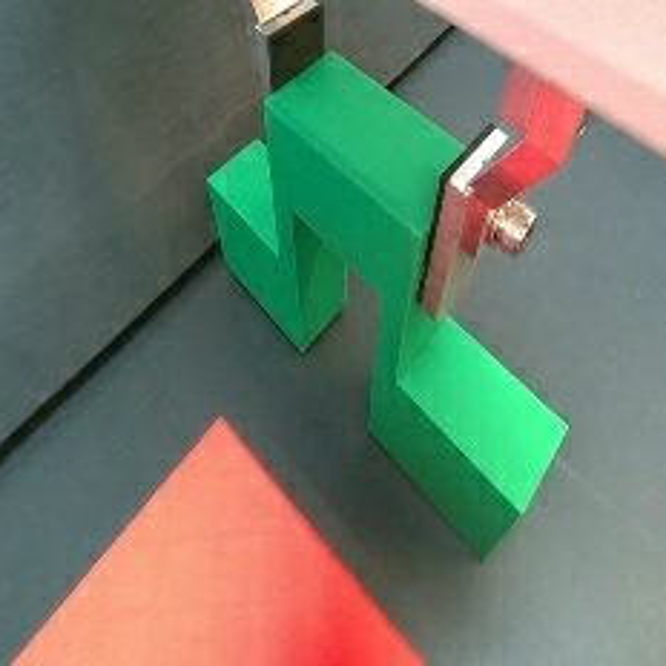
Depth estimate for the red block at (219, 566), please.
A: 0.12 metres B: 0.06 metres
A
